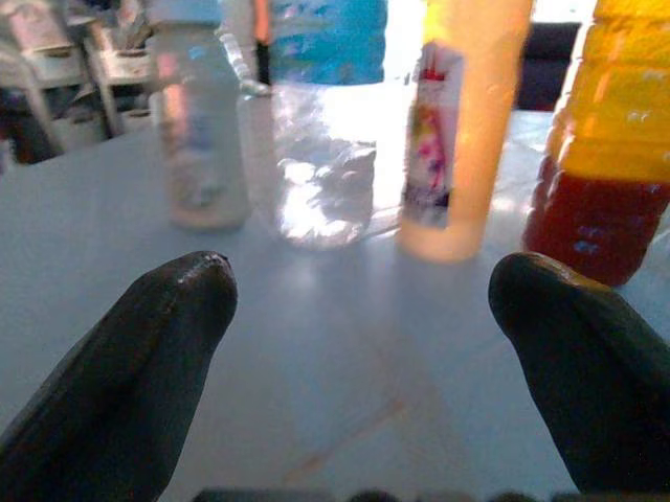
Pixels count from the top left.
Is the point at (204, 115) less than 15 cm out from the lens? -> No
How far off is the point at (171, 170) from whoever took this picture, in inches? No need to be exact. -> About 11 in.
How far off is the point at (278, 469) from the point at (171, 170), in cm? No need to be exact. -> Around 20 cm.
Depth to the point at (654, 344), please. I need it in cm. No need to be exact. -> Roughly 6 cm from the viewpoint.
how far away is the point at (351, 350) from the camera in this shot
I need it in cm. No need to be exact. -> 19 cm or so.
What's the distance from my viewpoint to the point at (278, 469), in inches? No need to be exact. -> About 5 in.
